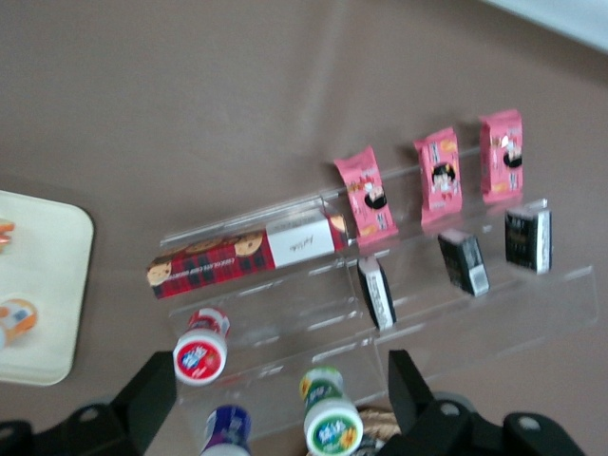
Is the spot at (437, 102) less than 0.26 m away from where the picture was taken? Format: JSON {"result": false}
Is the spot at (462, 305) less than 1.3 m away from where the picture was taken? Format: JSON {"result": true}
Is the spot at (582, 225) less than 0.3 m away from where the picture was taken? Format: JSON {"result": false}
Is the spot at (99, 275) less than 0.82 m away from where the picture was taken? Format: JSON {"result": true}
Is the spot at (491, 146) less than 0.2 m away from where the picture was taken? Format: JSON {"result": false}
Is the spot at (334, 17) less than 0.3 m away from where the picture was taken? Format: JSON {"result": false}
